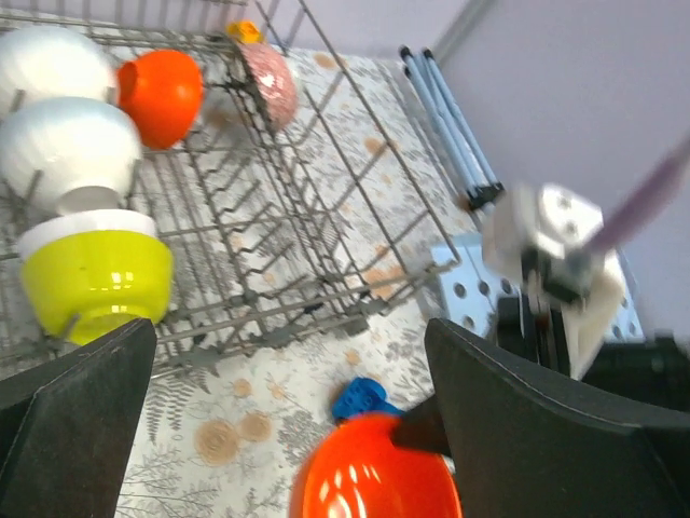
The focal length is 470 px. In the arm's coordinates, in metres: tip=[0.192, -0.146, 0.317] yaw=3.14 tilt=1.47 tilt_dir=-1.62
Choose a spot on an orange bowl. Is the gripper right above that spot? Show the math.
Orange bowl: at (159, 80)
Spot straight below the gripper: (145, 476)
Error right in the image ~ -0.069 m, after correcting for the viewing angle (in raw pixels, the point is right of the landing spot)
Error up in the image ~ 0.357 m
Image right, in the arm's axes = (cos(yaw), sin(yaw)) = (cos(3.14), sin(3.14)) = (-1.000, 0.002)
Image up, in the arm's axes = (-sin(yaw), cos(yaw)) = (-0.002, -1.000)
Move = error right * image right + error up * image up = -0.069 * (-1.000, 0.002) + 0.357 * (-0.002, -1.000) = (0.068, -0.357) m
Target = tip + move = (0.192, -0.146) + (0.068, -0.357) = (0.260, -0.503) m
Length of the move = sqrt(0.068**2 + (-0.357)**2) = 0.363 m
Lined up (within 0.02 m)? 0.363 >= 0.02, so no
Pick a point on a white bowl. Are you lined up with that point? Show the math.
White bowl: at (67, 137)
Spot straight below the gripper: (145, 476)
Error right in the image ~ -0.120 m
Error up in the image ~ 0.215 m
Image right, in the arm's axes = (cos(yaw), sin(yaw)) = (cos(3.14), sin(3.14)) = (-1.000, 0.002)
Image up, in the arm's axes = (-sin(yaw), cos(yaw)) = (-0.002, -1.000)
Move = error right * image right + error up * image up = -0.120 * (-1.000, 0.002) + 0.215 * (-0.002, -1.000) = (0.120, -0.215) m
Target = tip + move = (0.192, -0.146) + (0.120, -0.215) = (0.312, -0.361) m
Length of the move = sqrt(0.120**2 + (-0.215)**2) = 0.246 m
Lined up (within 0.02 m)? 0.246 >= 0.02, so no
